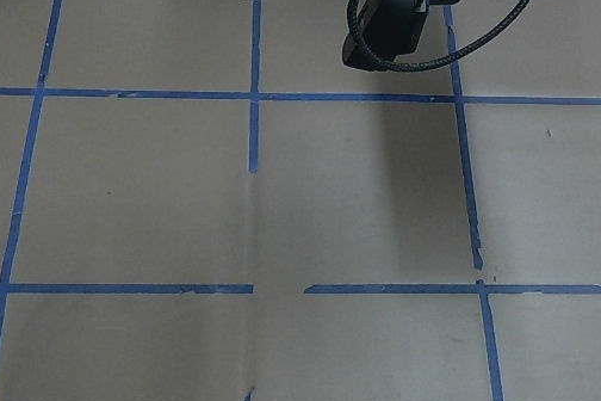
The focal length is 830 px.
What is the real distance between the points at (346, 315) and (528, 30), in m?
0.44
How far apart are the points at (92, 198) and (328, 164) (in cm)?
26.0
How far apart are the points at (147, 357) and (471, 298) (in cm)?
33.3
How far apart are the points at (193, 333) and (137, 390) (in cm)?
7.6
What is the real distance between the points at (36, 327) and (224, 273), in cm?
19.3
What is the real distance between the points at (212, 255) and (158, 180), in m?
0.11
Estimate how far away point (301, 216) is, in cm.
89.5
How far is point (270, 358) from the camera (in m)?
0.82
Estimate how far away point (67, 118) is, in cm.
94.3
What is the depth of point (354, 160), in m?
0.93
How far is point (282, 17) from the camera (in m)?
1.03
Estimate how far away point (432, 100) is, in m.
0.98
